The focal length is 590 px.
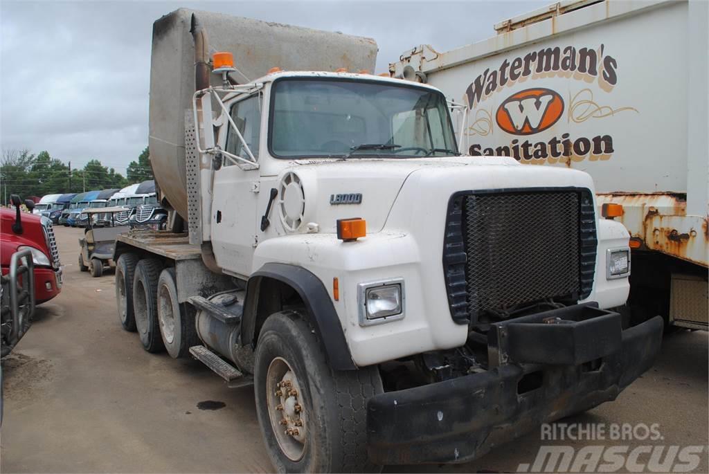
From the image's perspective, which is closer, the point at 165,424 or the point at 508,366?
the point at 508,366

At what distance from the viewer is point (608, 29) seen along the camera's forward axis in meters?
5.32

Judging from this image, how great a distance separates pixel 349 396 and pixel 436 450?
51cm

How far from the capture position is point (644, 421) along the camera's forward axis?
4406mm

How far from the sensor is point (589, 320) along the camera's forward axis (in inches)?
119

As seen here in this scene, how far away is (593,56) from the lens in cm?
543

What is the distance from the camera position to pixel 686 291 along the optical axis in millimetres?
5027

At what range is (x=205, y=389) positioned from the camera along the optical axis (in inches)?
211

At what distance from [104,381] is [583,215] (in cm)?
450

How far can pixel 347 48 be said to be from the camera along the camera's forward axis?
642 cm

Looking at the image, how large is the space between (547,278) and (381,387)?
119 centimetres

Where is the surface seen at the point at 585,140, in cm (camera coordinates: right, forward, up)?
(216, 557, 90)

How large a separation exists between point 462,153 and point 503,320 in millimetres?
2158

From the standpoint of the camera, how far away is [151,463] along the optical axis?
388cm

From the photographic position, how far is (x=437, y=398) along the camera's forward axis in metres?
2.83

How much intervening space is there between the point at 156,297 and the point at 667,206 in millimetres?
4961

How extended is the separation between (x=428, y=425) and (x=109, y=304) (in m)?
8.21

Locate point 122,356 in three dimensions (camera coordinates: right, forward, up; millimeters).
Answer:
(-2524, 6477, -1305)

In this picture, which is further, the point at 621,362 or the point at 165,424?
the point at 165,424

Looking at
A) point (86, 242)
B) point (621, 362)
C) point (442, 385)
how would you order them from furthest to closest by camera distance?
point (86, 242) > point (621, 362) > point (442, 385)

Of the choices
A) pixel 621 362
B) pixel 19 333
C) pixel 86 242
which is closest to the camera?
pixel 621 362

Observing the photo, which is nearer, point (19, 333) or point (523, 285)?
point (523, 285)

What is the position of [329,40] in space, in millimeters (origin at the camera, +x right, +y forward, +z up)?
(-261, 6320, 2091)
